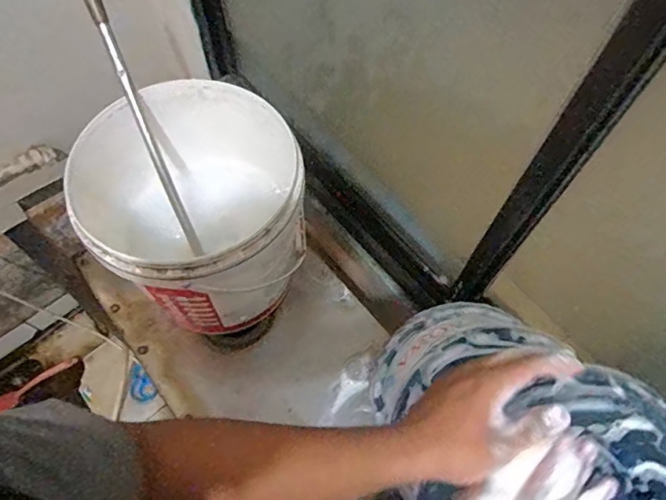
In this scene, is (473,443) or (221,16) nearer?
(473,443)

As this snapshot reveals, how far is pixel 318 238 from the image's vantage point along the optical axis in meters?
0.973

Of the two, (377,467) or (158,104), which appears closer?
(377,467)

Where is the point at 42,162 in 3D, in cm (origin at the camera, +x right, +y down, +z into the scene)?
(-64.7, -19.5, 108.1)

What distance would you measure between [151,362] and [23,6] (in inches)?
29.30

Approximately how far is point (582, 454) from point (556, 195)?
276 millimetres

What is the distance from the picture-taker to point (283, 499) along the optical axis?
0.391 metres

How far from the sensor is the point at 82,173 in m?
0.706

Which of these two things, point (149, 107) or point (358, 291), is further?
point (358, 291)

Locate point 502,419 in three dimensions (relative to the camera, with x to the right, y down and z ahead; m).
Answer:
(0.133, 0.133, 0.383)

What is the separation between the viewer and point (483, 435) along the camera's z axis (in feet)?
1.216

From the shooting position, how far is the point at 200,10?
0.944 meters

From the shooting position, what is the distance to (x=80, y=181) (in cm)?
71.4

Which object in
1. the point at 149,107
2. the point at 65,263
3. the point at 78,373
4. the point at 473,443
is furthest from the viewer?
the point at 78,373

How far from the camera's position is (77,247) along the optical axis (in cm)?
133.5

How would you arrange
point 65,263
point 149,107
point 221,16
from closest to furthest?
point 149,107 → point 221,16 → point 65,263

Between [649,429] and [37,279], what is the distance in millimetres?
1401

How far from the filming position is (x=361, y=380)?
0.811m

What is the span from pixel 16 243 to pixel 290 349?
80.7cm

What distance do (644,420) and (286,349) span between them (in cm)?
56.3

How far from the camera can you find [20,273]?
126.5 cm

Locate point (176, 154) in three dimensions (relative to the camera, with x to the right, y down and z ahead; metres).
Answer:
(-0.256, -0.156, 0.793)

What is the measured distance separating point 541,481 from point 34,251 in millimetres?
1301
